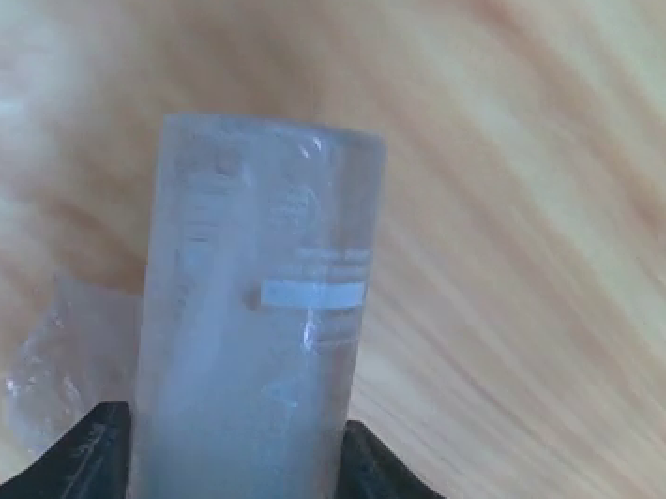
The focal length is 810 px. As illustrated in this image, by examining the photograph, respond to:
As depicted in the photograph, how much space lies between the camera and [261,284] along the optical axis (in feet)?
0.387

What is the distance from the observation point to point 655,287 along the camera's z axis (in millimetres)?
180

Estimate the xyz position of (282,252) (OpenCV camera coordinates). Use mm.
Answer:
(-8, 1, 118)

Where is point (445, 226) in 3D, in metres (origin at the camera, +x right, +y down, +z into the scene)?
(0.021, -0.004, 0.164)

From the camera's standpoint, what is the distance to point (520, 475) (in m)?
0.184

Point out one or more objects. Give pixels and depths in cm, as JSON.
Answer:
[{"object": "bottle", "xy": [252, 344], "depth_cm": 11.8}, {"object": "table", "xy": [648, 156], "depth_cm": 17.1}]

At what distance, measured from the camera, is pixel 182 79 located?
0.475 ft

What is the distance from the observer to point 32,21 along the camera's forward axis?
136 mm

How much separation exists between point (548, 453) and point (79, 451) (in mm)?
112

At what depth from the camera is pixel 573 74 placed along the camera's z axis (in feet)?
0.534

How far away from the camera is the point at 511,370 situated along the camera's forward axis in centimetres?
17.6

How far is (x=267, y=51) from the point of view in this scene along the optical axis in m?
0.147

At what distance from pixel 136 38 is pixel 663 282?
0.119 metres

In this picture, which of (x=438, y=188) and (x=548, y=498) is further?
(x=548, y=498)

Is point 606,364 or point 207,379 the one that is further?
point 606,364

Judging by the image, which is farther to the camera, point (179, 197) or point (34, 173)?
point (34, 173)

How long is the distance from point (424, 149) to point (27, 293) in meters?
0.080
